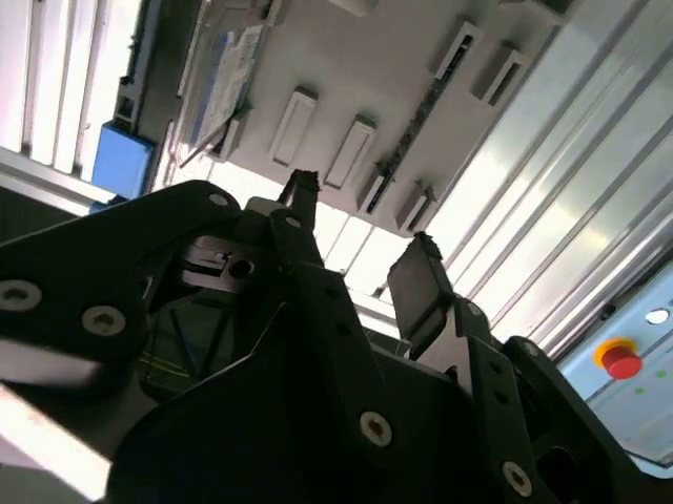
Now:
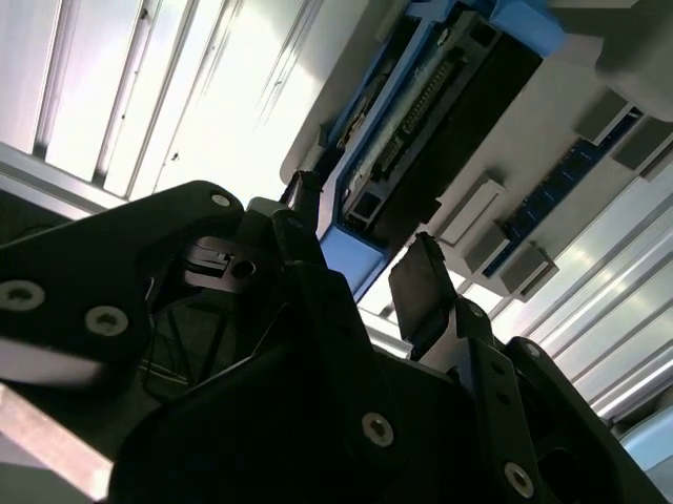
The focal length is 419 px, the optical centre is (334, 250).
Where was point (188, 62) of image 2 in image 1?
[82, 38]
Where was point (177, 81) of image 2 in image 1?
[75, 56]
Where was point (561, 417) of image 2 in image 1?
on the gripper
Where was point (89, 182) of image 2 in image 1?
[19, 153]
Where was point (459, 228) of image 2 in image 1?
[341, 171]
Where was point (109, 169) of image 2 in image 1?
[34, 141]
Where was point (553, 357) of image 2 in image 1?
[470, 299]
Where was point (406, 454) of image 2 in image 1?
on the gripper
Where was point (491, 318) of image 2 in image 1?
hidden
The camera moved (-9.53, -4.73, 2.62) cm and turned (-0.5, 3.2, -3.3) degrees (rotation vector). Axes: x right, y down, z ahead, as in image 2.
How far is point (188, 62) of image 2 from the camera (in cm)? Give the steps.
Match in image 1: (82, 38)
Lens distortion: small
Corrected for the turn = (82, 38) rotated by (0.5, -3.2, 3.3) degrees = (61, 10)
Shift in x = 61 - 188 = -127 px
Pixels from centre = 61 - 334 = -273 px
Depth = (focal length * move right - pixels from centre * move ahead) / shift = (419 * (-9.53) - (-273) * 2.62) / (-127) = (-3993.07 - (-715.26)) / (-127) = -3277.81 / (-127) = 25.8 cm
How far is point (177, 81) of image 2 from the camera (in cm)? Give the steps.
Match in image 1: (75, 56)
Lens distortion: small
Corrected for the turn = (75, 56) rotated by (0.5, -3.2, 3.3) degrees = (53, 28)
Shift in x = 53 - 177 = -124 px
Pixels from centre = 53 - 334 = -281 px
Depth = (focal length * move right - pixels from centre * move ahead) / shift = (419 * (-9.53) - (-281) * 2.62) / (-124) = (-3993.07 - (-736.22)) / (-124) = -3256.85 / (-124) = 26.3 cm
